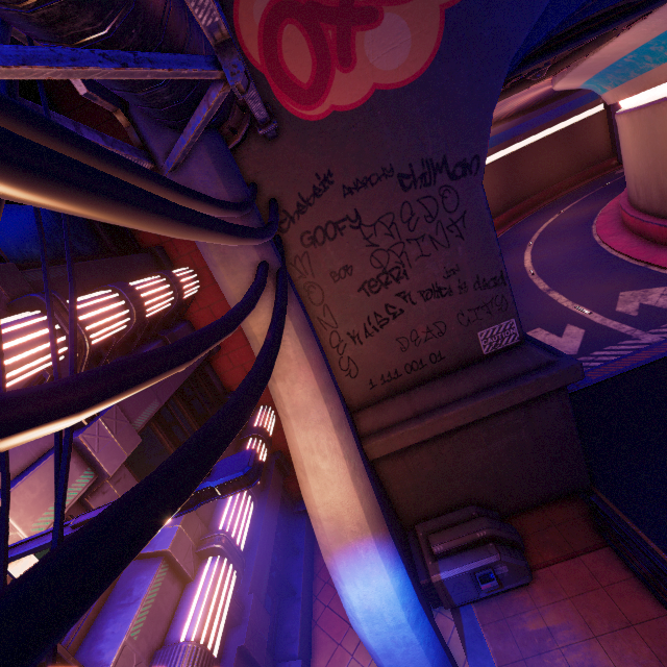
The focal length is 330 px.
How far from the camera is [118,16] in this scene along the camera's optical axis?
8.57 ft

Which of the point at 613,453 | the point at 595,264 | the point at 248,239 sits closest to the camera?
the point at 248,239

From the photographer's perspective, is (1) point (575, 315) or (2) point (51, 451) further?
(1) point (575, 315)

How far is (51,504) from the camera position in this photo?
4.00 metres

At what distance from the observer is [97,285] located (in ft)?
20.5

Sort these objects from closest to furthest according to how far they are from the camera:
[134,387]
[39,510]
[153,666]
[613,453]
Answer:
[134,387], [39,510], [153,666], [613,453]

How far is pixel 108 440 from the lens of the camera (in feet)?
16.3

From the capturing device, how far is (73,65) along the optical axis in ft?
7.81

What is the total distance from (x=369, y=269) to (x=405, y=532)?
23.4 ft

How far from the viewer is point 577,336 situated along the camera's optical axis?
15352mm

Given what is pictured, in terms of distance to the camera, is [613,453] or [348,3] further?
[613,453]

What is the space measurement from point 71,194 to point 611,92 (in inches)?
1183

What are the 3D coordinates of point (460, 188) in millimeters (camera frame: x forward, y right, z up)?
(6930, 2631, 3021)

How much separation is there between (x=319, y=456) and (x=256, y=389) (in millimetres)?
3649

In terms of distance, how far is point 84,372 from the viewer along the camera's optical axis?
137 centimetres

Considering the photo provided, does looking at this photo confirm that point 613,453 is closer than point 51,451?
No

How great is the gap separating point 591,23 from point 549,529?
1525 cm

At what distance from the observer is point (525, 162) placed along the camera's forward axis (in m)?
44.0

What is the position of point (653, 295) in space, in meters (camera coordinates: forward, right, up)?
(15.74, 15.13, 1.80)

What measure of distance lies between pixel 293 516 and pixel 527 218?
144 feet

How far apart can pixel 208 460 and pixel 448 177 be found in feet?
23.6

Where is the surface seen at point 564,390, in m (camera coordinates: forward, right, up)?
(7.94, 5.50, -1.35)

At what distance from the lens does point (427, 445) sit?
27.2ft
